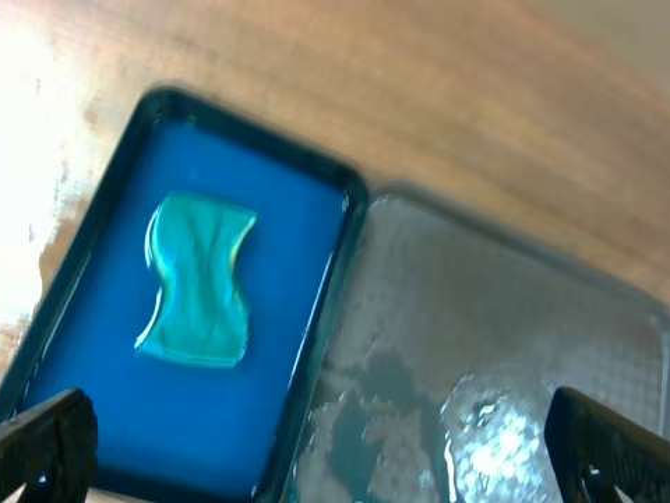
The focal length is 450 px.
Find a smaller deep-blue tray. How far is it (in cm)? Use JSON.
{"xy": [198, 425], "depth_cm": 32.4}
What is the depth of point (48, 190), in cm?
32.4
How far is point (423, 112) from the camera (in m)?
0.45
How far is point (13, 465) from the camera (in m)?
0.07
